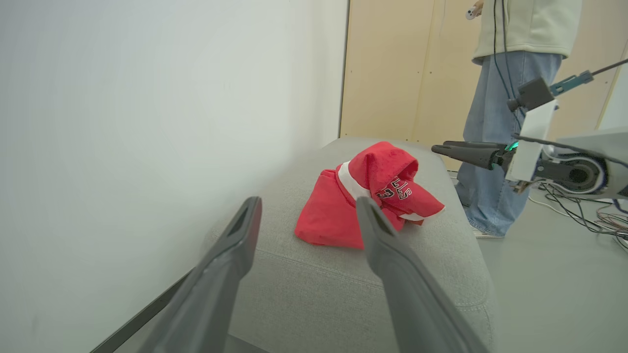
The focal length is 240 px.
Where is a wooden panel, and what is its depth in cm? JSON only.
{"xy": [392, 64], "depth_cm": 180.4}
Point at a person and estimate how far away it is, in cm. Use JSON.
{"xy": [510, 74], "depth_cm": 85.2}
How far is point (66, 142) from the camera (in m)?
0.452
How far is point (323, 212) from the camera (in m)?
0.432
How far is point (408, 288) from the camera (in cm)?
6.7
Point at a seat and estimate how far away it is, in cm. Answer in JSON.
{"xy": [344, 289], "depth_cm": 39.5}
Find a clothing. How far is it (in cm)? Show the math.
Location: (324, 220)
Edges: (296, 236), (415, 175)
Span in the image = sqrt((415 - 296)^2 + (236 - 175)^2) = 134 px
Real span ≈ 23.6 cm
Depth = focal length * real span / span in the image = 240 * 23.6 / 134 = 42.3 cm
